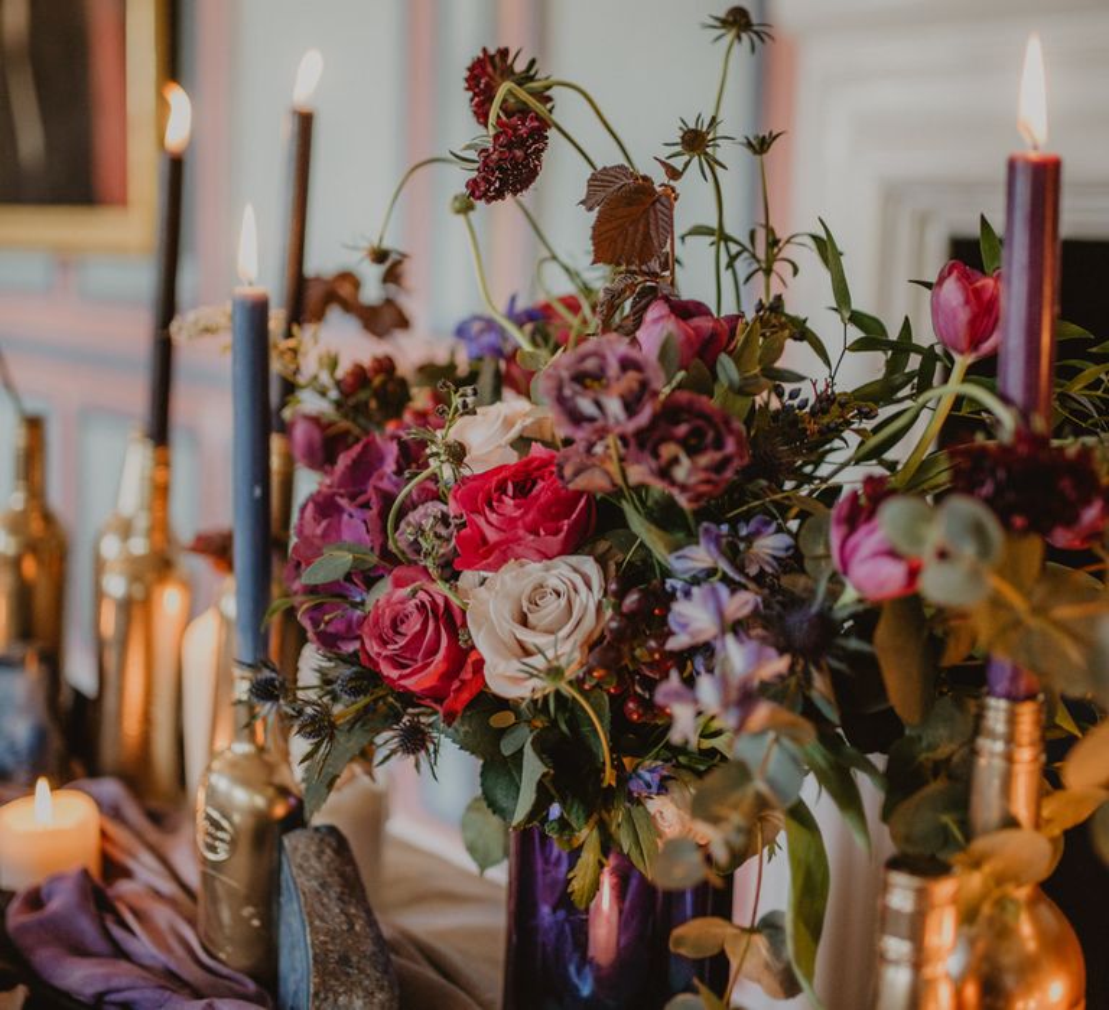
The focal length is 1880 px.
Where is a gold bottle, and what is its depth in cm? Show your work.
Pixel: (140, 634)
Edges: (140, 437), (143, 798)
Apparent span = √((143 − 140)² + (798 − 437)²) = 361 px
Physical span ≈ 25.6 cm
Depth = focal length × physical span / apparent span = 1880 × 25.6 / 361 = 133.3 cm
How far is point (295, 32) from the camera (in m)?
1.767
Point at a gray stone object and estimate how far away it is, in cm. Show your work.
Pixel: (329, 931)
Edges: (306, 828), (347, 1009)
Apparent span = √((347 − 306)² + (1009 − 828)²) = 186 px
Physical span ≈ 9.9 cm
Depth = focal length × physical span / apparent span = 1880 × 9.9 / 186 = 100.1 cm
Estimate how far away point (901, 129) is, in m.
1.149
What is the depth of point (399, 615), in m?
0.894
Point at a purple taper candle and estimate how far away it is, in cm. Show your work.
Pixel: (1027, 295)
Edges: (1015, 699), (1038, 41)
Apparent span = √((1038 − 1015)² + (699 − 41)²) = 658 px
Physical span ≈ 26.5 cm
Depth = focal length × physical span / apparent span = 1880 × 26.5 / 658 = 75.7 cm
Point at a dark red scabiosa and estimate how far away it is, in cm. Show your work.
Pixel: (1036, 486)
Edges: (950, 450), (1105, 515)
Apparent span = √((1105 − 950)² + (515 − 450)²) = 168 px
Physical span ≈ 6.5 cm
Depth = focal length × physical span / apparent span = 1880 × 6.5 / 168 = 72.7 cm
